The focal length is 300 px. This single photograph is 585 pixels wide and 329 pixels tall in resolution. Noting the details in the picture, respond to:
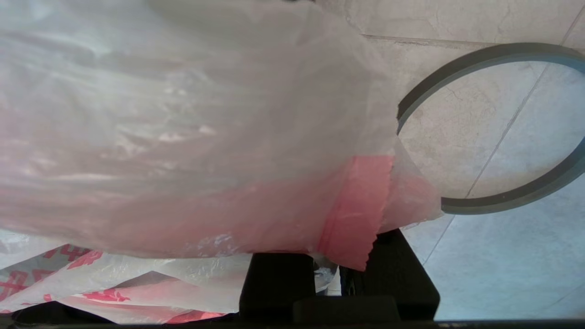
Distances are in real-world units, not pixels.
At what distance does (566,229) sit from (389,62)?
0.413 meters

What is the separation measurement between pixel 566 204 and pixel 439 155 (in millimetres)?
213

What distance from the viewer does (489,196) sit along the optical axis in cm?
44.0

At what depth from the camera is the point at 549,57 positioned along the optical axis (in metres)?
0.295

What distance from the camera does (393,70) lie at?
13.19 inches

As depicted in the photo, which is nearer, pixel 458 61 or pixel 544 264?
pixel 458 61

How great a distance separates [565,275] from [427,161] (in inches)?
16.02

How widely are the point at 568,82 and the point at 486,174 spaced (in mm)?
144

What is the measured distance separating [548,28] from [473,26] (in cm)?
6.7

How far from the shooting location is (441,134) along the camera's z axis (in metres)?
0.382

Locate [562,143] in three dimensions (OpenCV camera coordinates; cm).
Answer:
(33.5, -2.5, 36.3)

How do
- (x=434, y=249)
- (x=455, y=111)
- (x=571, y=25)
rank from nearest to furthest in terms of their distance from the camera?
(x=571, y=25)
(x=455, y=111)
(x=434, y=249)

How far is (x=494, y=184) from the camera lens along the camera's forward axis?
16.68 inches

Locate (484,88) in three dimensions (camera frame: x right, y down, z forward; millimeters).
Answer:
(217, -85, 332)

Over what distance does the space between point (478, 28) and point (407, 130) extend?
0.134 metres

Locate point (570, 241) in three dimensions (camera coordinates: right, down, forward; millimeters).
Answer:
(457, 128, 483)

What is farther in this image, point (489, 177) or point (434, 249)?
point (434, 249)

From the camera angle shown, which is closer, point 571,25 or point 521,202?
point 571,25

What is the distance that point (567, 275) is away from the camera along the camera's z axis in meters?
0.546

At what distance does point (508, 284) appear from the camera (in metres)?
0.597

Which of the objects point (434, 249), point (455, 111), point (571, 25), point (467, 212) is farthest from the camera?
point (434, 249)

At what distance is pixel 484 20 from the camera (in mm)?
289

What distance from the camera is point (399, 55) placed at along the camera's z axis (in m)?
0.323
